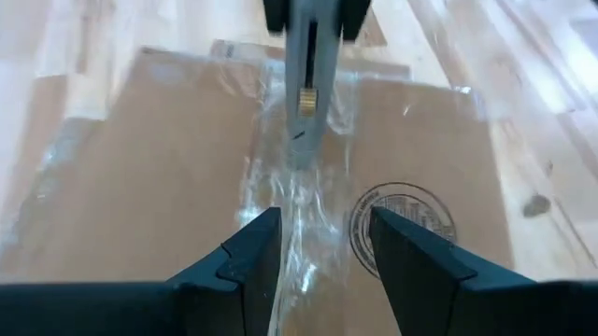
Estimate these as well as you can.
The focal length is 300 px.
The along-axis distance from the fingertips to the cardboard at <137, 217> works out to 4.1 inches.
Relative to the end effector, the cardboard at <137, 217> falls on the left.
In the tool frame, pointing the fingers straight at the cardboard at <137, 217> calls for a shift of 5.3 inches to the left and 2.2 inches down.
